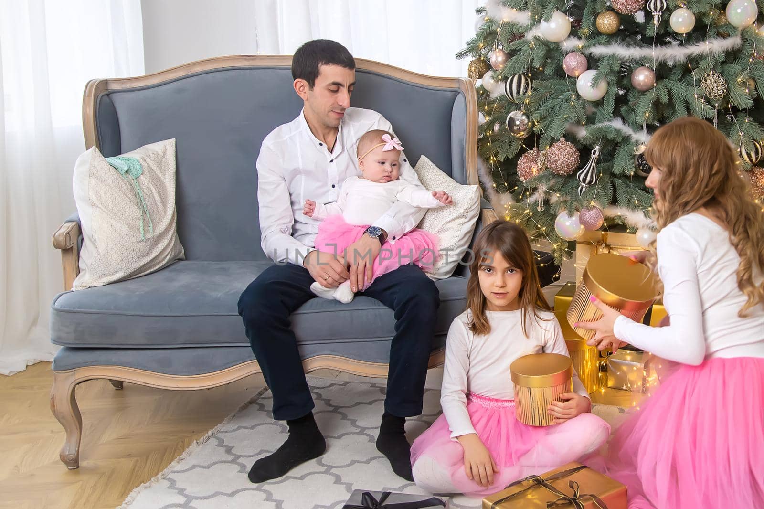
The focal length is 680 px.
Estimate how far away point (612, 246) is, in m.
2.826
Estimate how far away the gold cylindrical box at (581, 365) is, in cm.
249.6
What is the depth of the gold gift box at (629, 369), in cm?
254.7
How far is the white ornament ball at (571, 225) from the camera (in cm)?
265.6
